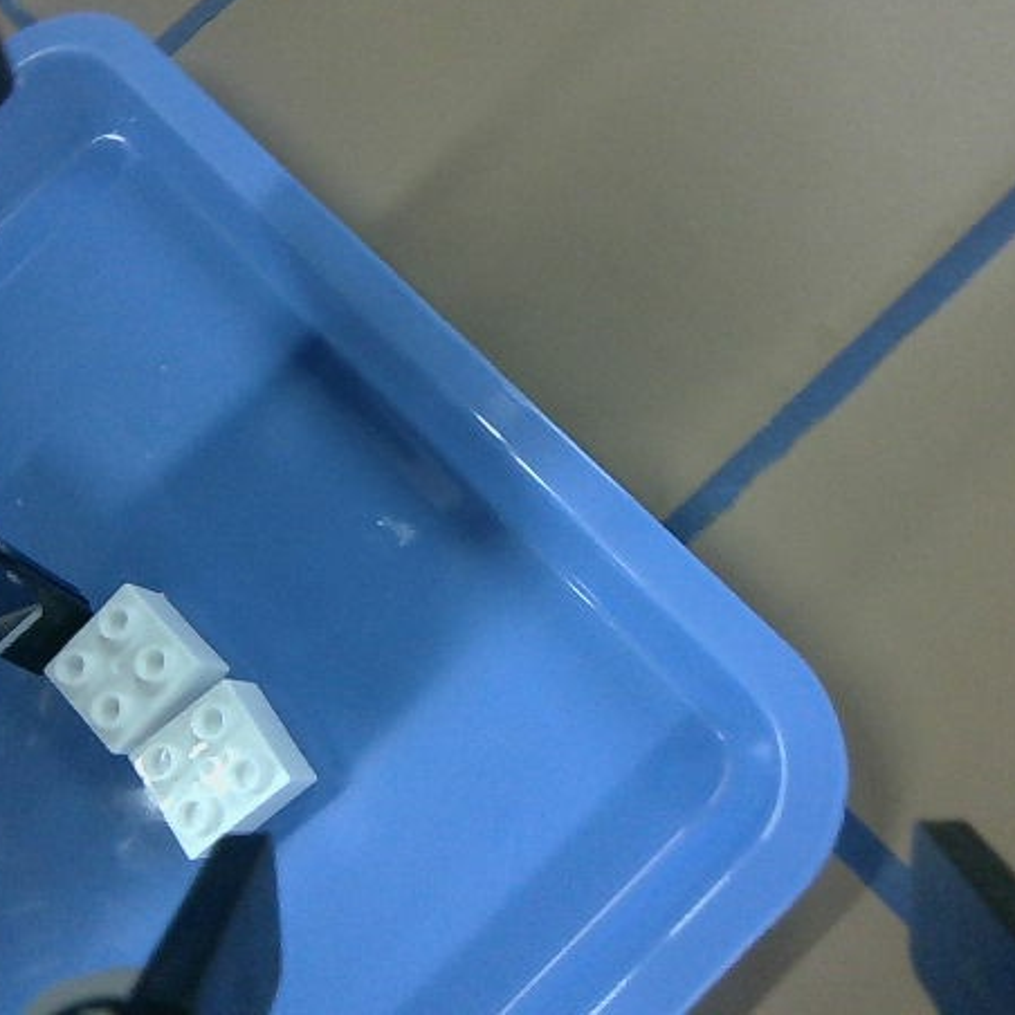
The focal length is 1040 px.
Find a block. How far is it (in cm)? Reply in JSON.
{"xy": [223, 766], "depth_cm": 26.1}
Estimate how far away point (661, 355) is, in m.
0.29
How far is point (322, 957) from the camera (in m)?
0.27
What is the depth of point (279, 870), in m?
0.27
